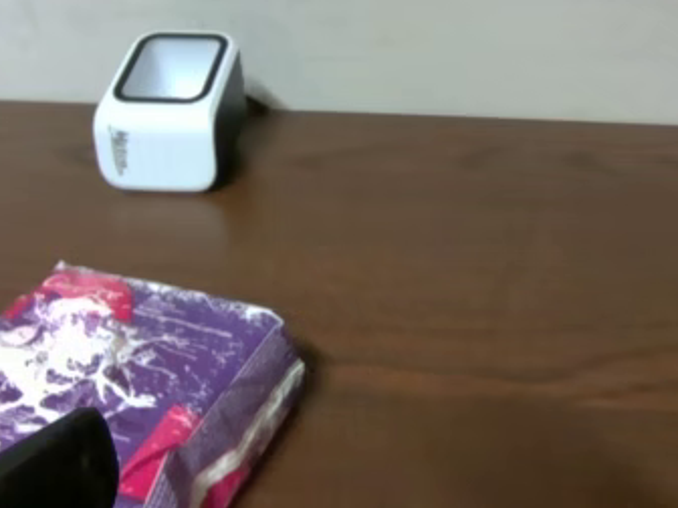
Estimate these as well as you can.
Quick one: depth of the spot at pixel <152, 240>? About 45.7 centimeters.
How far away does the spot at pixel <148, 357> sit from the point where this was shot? 27.3 centimeters or so.
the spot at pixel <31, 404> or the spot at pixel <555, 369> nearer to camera I'd say the spot at pixel <31, 404>.
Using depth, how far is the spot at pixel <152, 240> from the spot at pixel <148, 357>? Around 19.6 centimeters.
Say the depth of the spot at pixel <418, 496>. Somewhere near 27.8 centimeters.
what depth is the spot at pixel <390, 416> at Its depth is about 31.5 centimeters.
